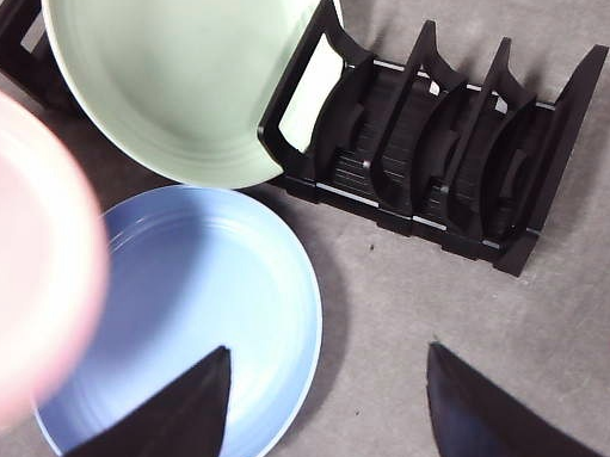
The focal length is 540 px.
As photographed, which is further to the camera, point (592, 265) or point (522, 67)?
point (522, 67)

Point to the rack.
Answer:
(448, 152)

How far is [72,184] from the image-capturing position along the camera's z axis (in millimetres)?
313

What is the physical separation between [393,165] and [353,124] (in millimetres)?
43

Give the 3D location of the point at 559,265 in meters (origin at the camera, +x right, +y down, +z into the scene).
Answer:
(0.161, 0.023, 0.335)

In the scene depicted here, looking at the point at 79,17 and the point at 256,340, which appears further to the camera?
the point at 256,340

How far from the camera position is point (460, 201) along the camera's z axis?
34.4cm

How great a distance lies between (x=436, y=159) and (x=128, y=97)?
0.20 m

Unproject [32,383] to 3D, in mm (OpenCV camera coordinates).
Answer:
(-152, 87, 307)

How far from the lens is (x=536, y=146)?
339 millimetres

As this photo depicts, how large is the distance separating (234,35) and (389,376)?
248mm

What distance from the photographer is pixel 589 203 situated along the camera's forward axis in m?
0.34

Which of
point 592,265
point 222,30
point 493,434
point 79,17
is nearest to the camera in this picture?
point 493,434

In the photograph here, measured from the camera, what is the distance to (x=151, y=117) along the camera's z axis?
334mm

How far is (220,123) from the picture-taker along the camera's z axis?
1.188 feet

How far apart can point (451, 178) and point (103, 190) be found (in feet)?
0.90

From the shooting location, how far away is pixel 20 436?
374mm

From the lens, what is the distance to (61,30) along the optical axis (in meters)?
0.29
